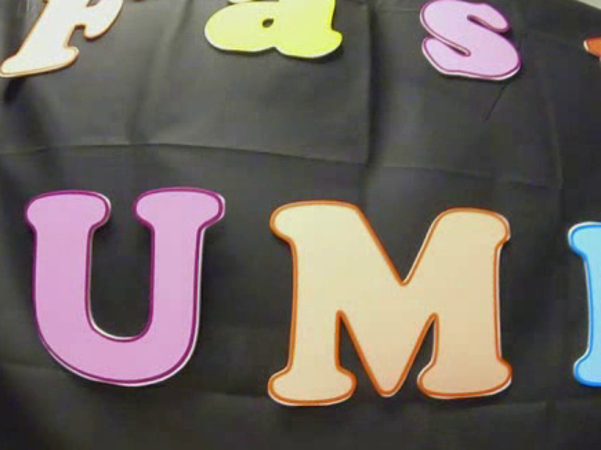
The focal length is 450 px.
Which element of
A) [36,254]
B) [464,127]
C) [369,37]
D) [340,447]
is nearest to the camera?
[340,447]

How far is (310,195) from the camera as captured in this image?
0.601m

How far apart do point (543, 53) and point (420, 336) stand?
66.3 centimetres

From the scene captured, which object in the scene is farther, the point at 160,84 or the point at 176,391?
the point at 160,84

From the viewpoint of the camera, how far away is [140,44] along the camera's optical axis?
28.38 inches

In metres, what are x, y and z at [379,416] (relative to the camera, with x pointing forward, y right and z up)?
(0.512, 0.104, -0.276)

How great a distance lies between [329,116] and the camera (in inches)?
25.87

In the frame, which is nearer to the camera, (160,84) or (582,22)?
(160,84)

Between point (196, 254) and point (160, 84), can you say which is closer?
point (196, 254)

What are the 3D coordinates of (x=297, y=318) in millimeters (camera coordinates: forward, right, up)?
(538, -3, -131)

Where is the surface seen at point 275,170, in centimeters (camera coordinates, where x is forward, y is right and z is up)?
(61.5, -3.4, 8.8)

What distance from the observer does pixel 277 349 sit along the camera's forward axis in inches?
20.90

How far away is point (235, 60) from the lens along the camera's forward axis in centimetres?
70.2

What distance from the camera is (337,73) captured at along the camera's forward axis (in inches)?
27.35

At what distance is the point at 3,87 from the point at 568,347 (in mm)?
1112

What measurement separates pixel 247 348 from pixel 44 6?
3.293 feet

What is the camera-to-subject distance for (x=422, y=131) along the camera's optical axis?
2.129 feet

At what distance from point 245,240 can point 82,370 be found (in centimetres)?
30.5

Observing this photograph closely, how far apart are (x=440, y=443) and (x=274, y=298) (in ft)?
1.048

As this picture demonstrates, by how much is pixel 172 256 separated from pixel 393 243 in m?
0.290

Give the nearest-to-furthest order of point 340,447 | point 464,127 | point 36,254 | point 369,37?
point 340,447
point 36,254
point 464,127
point 369,37

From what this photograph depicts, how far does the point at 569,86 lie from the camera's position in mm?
672

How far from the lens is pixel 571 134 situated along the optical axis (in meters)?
0.633
